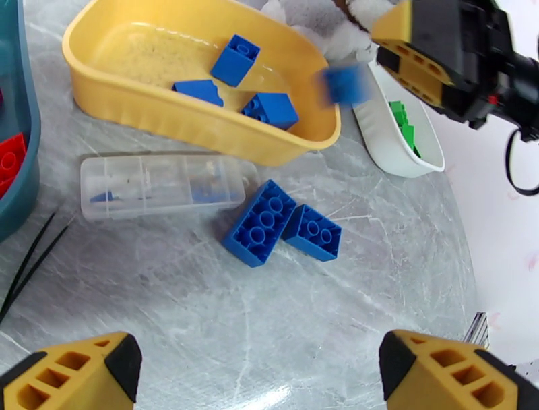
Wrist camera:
(1) Suppose a robot must pull the yellow tub at (126, 48), not push it, so it lines up with the image centre. Which side of the yellow tub at (126, 48) should the gripper hold, right or left?
Solution: Right.
(2) Pulling the yellow tub at (126, 48) to centre it in the picture: is the trailing edge its left or right side?
Solution: Left.
